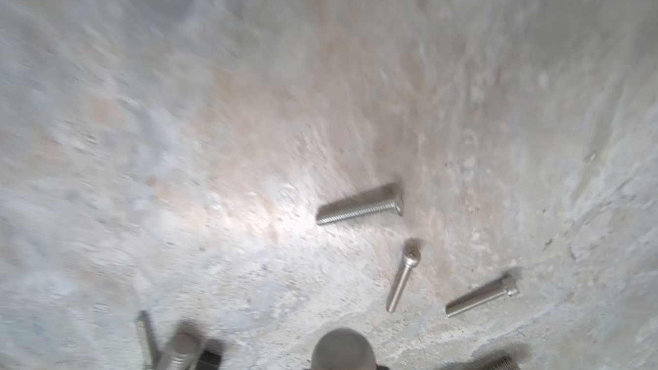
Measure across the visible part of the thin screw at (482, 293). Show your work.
Physical size ≈ 3.4 cm
Opposite edges: (445, 307), (515, 282)
Apparent size = √((515 − 445)² + (307 − 282)²) = 74 px
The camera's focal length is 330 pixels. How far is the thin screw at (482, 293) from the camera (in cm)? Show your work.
Depth = focal length × physical size / apparent size = 330 × 3.4 / 74 = 15.2 cm
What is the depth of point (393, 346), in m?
0.179
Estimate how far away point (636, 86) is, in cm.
12.0
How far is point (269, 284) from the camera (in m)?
0.162
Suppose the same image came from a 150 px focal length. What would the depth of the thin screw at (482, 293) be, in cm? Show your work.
Depth = focal length × physical size / apparent size = 150 × 3.4 / 74 = 6.9 cm
